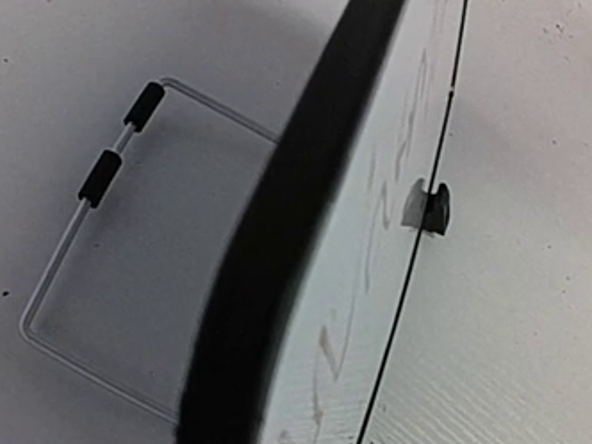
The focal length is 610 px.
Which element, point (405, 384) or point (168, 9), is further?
point (168, 9)

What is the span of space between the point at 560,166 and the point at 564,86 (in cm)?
9.7

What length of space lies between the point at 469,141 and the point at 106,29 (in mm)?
237

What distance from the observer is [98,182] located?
0.273m

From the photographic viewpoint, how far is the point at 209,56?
1.140 ft

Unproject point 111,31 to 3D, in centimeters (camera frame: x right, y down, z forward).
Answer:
(-10.8, -11.3, 33.5)

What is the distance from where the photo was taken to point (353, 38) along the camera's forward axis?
0.064 m

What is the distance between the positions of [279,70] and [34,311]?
0.201 metres

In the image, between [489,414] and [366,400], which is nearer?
[366,400]

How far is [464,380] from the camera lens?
290 mm

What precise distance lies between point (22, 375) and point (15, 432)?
0.024 metres

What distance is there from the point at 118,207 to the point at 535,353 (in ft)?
0.765

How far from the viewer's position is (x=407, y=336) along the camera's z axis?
0.293 metres

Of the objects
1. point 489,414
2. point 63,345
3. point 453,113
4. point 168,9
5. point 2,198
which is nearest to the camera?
point 63,345

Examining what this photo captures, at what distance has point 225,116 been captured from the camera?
1.072ft

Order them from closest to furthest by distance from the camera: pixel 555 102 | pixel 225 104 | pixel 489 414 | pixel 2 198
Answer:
pixel 2 198
pixel 489 414
pixel 225 104
pixel 555 102

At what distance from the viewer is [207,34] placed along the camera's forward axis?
356 millimetres

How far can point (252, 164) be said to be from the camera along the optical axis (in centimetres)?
31.6

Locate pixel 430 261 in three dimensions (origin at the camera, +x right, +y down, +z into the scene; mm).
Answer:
(72, 21, 320)

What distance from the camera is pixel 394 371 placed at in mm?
280

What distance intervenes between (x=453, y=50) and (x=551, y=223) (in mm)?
146

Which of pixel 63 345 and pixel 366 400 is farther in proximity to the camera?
pixel 366 400

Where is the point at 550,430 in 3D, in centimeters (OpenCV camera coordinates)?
(13.6, 10.9, 29.1)
